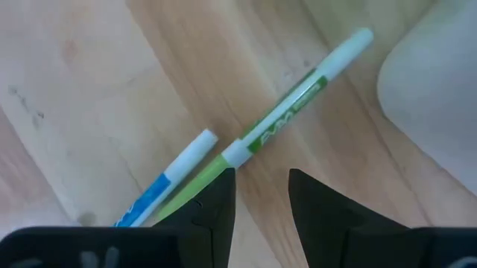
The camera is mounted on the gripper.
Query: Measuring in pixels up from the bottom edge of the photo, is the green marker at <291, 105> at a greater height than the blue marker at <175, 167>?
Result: yes
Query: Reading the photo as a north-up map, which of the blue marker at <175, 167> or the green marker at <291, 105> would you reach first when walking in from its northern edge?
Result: the green marker
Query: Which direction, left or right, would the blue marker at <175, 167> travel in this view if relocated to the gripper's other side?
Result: right
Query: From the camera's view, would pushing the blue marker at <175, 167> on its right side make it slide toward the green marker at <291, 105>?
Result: no
